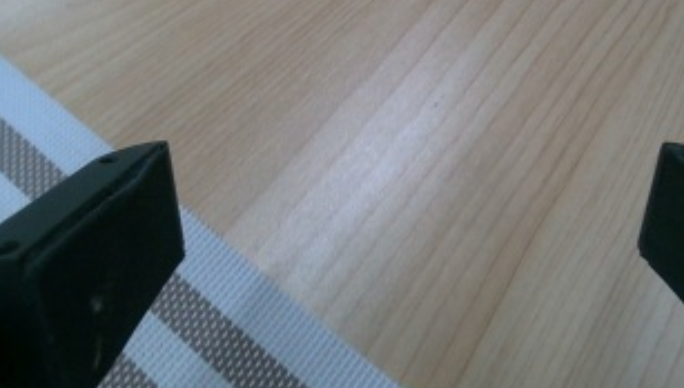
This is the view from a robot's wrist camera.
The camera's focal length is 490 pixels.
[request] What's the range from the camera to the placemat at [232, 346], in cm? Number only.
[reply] 13.1
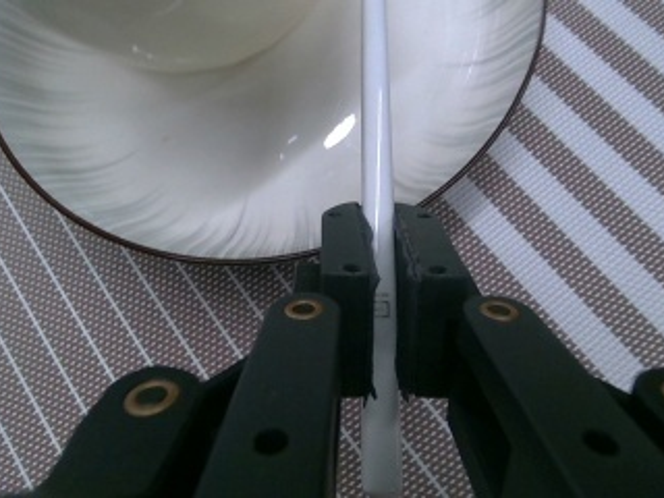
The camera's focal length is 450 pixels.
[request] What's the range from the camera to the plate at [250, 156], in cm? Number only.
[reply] 15.6
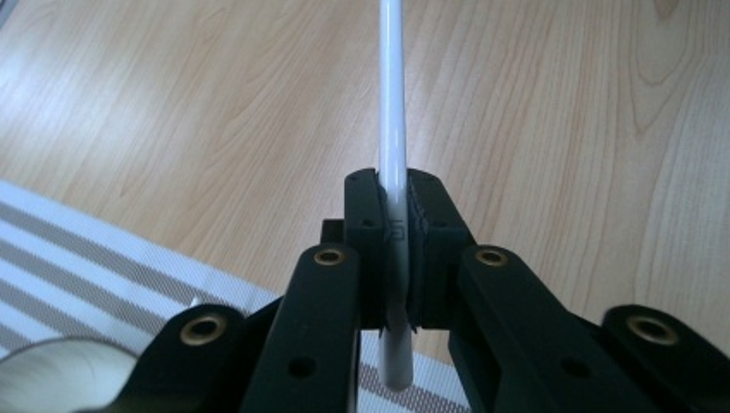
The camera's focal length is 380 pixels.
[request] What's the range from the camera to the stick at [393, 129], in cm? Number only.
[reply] 10.9
